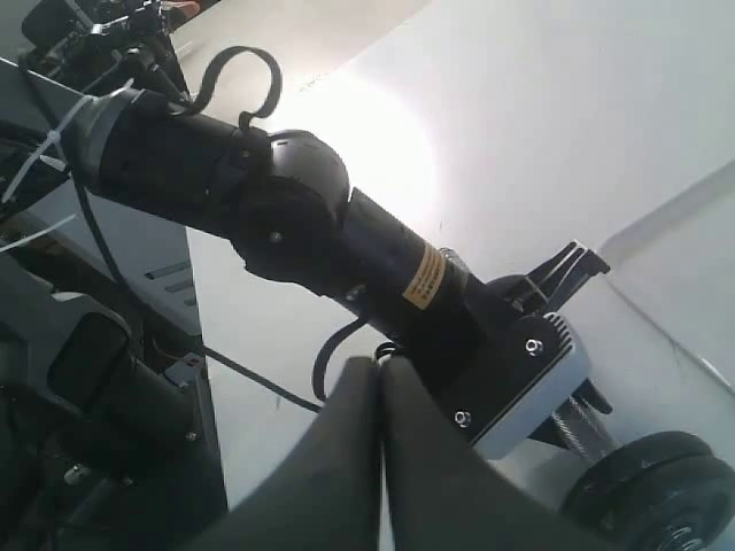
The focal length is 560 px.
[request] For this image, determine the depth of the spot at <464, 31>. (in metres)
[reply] ~0.953 metres.
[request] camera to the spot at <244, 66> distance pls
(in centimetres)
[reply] ~137.3 centimetres.
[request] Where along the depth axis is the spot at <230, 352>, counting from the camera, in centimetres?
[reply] ~60.7 centimetres.
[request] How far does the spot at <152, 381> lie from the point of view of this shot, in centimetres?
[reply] ~53.0 centimetres.
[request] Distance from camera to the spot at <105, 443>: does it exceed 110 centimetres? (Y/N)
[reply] N.
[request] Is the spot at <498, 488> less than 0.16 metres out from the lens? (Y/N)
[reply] Y.
